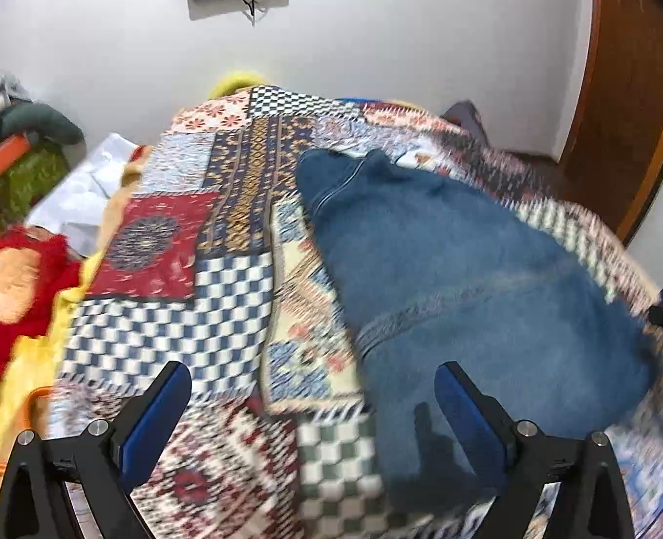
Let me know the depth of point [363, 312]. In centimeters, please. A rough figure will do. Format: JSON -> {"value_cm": 20}
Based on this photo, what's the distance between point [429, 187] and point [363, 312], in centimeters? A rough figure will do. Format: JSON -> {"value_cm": 13}
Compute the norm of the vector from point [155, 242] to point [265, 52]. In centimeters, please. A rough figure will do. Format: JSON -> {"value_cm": 118}
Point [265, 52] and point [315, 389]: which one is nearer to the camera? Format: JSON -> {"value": "point [315, 389]"}
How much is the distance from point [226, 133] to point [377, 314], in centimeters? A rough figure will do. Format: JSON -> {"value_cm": 48}
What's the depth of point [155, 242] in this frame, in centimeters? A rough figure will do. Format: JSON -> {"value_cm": 36}
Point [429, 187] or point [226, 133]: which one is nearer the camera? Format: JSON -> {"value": "point [429, 187]"}
